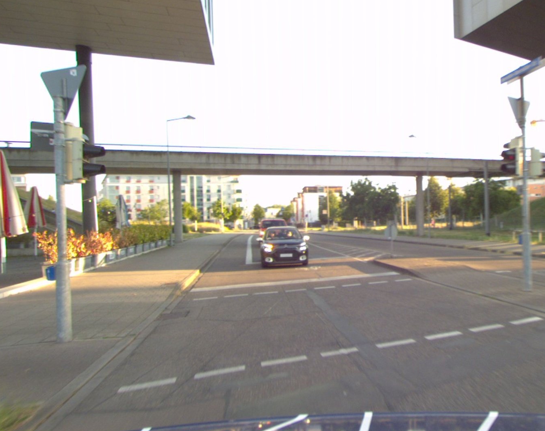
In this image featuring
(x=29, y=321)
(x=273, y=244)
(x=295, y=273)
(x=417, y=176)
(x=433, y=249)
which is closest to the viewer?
(x=29, y=321)

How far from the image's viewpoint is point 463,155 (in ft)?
103

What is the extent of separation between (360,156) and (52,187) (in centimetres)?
2713

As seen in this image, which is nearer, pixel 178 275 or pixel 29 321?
pixel 29 321

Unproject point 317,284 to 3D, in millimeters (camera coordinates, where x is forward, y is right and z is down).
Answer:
(10312, 1330, 1906)

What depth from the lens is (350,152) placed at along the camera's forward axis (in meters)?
31.0

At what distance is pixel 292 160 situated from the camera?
3052 centimetres

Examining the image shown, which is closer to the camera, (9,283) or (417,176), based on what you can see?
(9,283)

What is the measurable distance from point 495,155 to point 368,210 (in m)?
16.5

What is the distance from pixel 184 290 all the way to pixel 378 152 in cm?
2445

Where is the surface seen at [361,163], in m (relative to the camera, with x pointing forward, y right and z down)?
(30.76, 7.76, -4.46)

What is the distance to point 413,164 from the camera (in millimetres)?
30881

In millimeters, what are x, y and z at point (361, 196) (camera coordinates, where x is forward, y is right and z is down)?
(48975, 12338, -2620)

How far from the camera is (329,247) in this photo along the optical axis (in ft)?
78.9

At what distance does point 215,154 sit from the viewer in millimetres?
30331

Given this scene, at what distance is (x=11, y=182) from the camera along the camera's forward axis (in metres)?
17.6

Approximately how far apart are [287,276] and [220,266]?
4.63 meters

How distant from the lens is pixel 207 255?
19.9m

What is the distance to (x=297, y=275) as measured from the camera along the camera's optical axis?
12.2 metres

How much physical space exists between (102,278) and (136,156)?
1852 centimetres

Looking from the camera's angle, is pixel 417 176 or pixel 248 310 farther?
pixel 417 176

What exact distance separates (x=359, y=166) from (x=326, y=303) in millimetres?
24584

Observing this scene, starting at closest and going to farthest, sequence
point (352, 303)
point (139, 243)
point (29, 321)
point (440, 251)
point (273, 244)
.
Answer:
point (352, 303) < point (29, 321) < point (273, 244) < point (440, 251) < point (139, 243)
